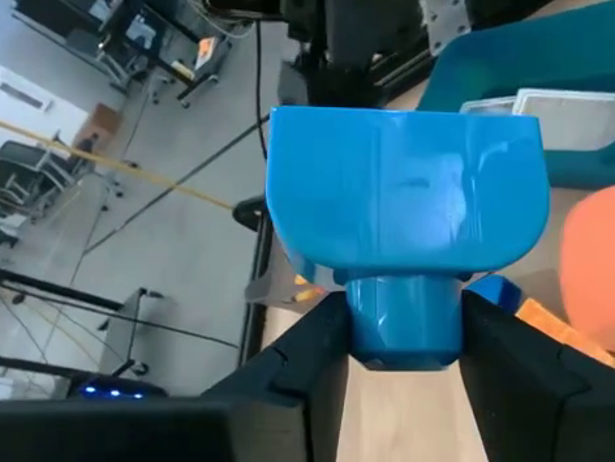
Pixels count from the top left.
A gripper closing on the blue block at (x=409, y=189) needs an opening of about 0.05 m.
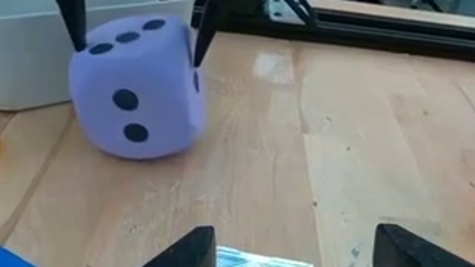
A gripper closing on the die at (x=136, y=79) needs an opening of about 0.09 m.
